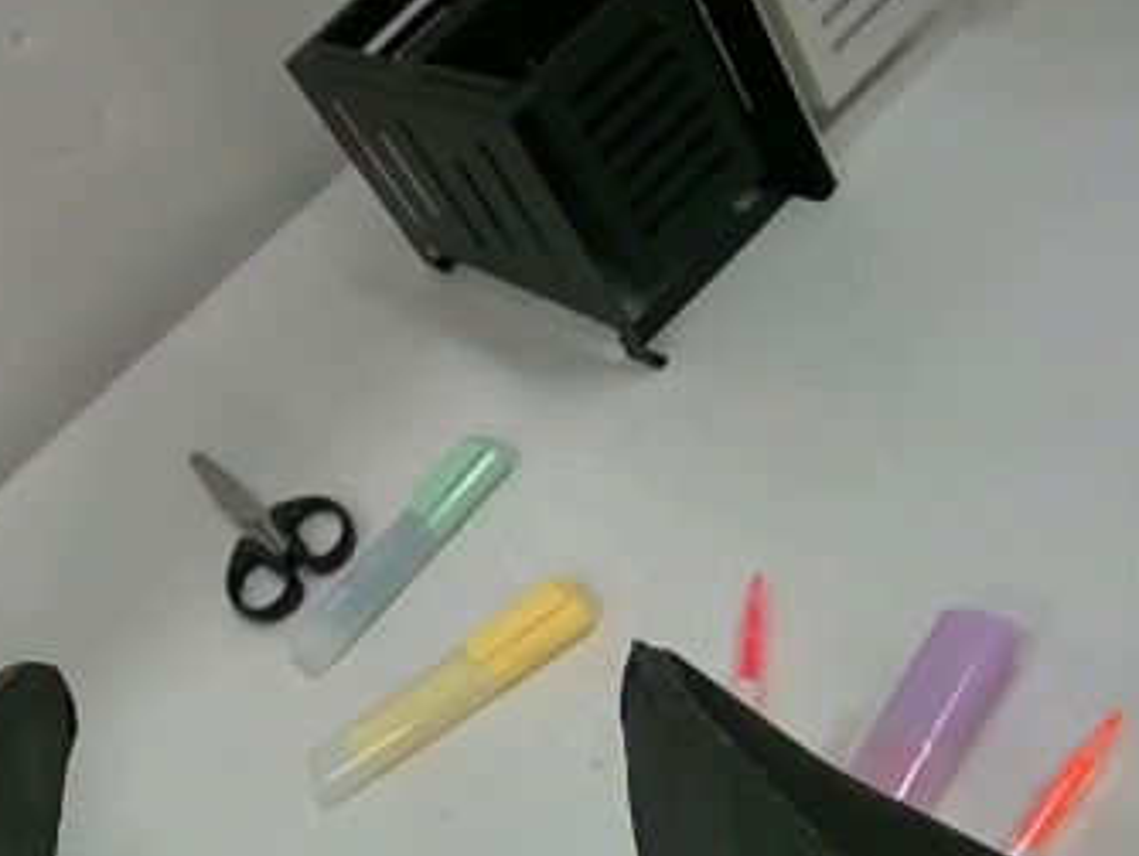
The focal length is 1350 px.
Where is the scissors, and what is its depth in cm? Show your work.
Location: (274, 550)
Opposite edges: (235, 611), (272, 504)
Span in the image = √((272 − 235)² + (611 − 504)²) = 113 px
Actual span ≈ 5.2 cm
Distance = focal length × actual span / span in the image = 1350 × 5.2 / 113 = 62.1 cm
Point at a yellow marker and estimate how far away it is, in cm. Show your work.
Location: (557, 618)
Opposite edges: (314, 787), (586, 593)
Span in the image = √((586 − 314)² + (787 − 593)²) = 334 px
Actual span ≈ 12.0 cm
Distance = focal length × actual span / span in the image = 1350 × 12.0 / 334 = 48.5 cm
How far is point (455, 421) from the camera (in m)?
0.593
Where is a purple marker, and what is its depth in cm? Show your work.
Location: (912, 755)
Opposite edges: (902, 681), (979, 725)
Span in the image = √((979 − 902)² + (725 − 681)²) = 89 px
Actual span ≈ 2.3 cm
Distance = focal length × actual span / span in the image = 1350 × 2.3 / 89 = 34.9 cm
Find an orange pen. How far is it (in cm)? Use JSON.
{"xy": [1062, 792], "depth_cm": 34.4}
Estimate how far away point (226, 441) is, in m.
0.689
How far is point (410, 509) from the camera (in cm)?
54.8
